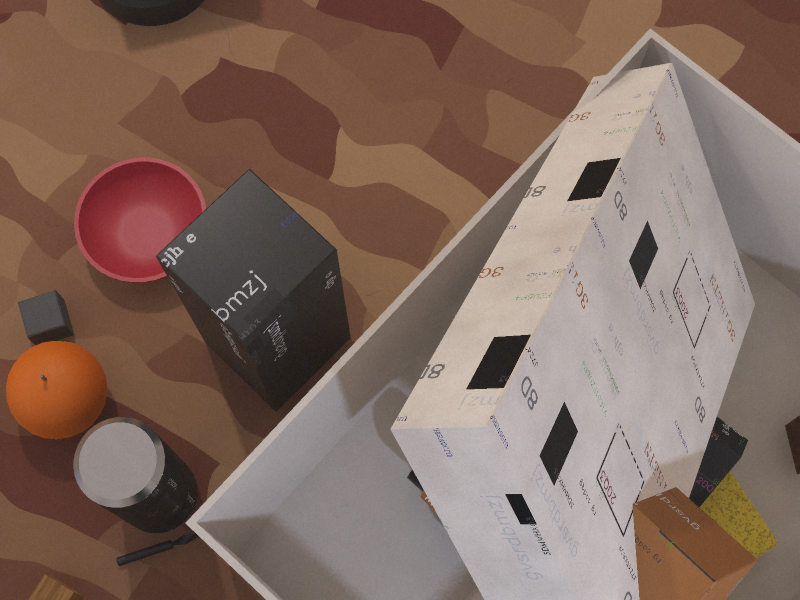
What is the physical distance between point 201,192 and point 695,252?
0.34 metres

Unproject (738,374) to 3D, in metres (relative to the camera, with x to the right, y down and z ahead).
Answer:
(0.233, 0.051, 0.912)

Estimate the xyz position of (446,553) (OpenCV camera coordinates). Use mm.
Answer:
(31, 168, 878)

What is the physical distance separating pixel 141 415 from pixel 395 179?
0.805 ft

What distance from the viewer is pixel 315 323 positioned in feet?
2.69

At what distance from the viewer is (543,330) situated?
62.7cm

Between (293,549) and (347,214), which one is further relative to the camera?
(347,214)

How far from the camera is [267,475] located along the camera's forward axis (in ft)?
2.58

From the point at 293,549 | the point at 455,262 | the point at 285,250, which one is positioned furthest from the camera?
the point at 293,549

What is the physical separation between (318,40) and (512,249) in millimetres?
364

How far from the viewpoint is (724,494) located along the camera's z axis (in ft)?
2.79

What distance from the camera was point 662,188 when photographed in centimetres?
76.0

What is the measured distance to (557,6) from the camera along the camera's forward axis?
997 millimetres

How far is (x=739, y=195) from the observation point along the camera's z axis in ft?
2.87

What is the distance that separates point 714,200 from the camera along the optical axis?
32.64 inches

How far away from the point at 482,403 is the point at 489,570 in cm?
10.2

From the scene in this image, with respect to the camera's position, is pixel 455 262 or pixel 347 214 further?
pixel 347 214
